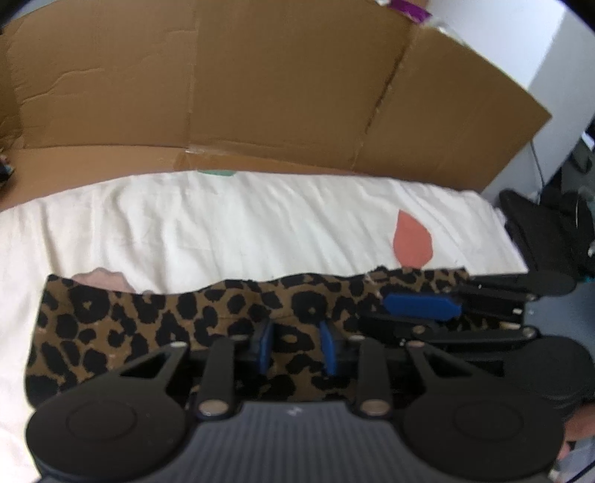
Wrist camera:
What's the range from the camera to the spot at [285, 209] in millimeters? A rough figure will do. Write numbers in words.
Answer: Two hundred fifty-four millimetres
The spot at [190, 263] is how far from the camera in millimeters? A rough figure will do. Write numbers in words.
Answer: One hundred ninety-nine millimetres
Which lies at the greater depth: the spot at [393, 179] or the spot at [157, 183]?
Answer: The spot at [393, 179]
